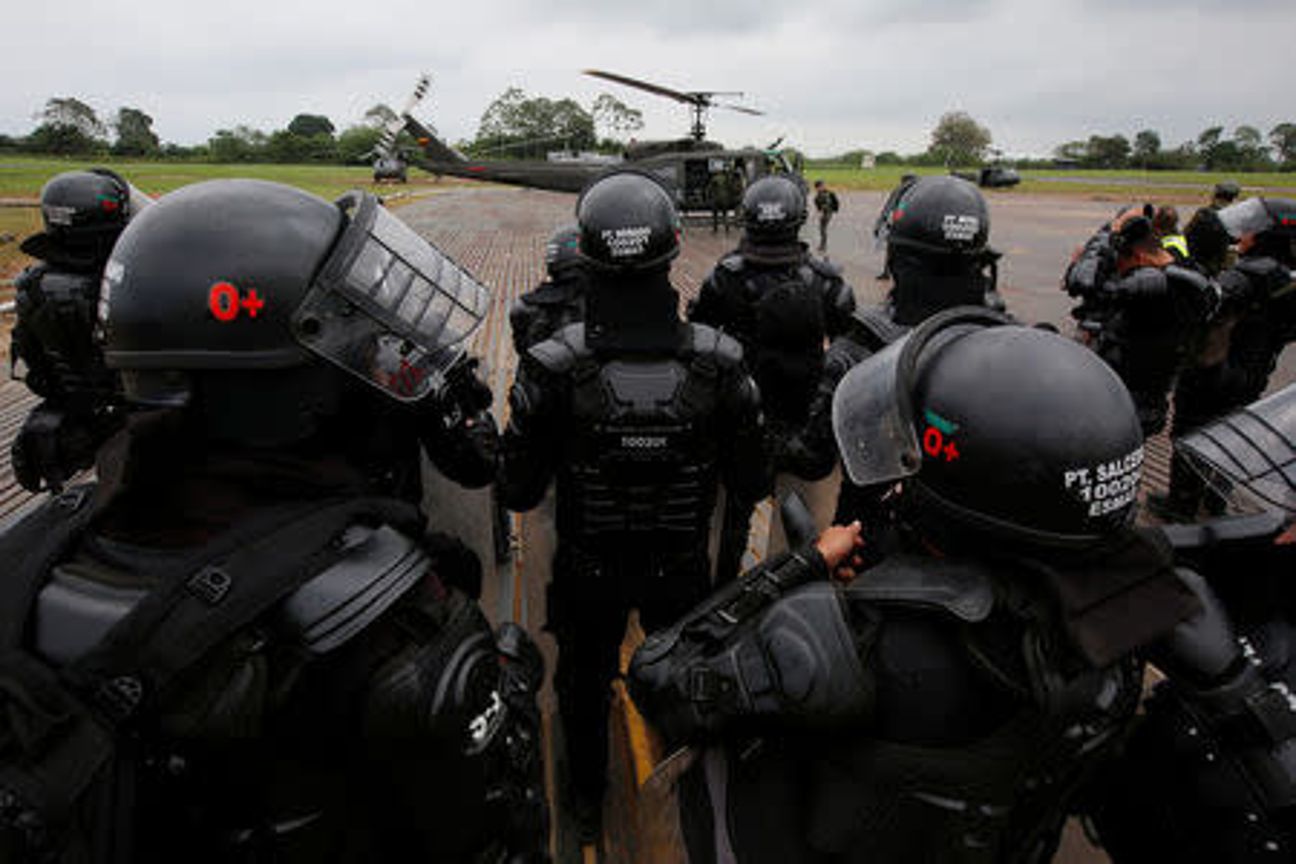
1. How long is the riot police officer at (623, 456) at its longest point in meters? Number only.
1.70
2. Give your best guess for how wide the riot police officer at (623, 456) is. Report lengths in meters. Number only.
0.66
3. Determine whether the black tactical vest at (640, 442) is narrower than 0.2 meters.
No.
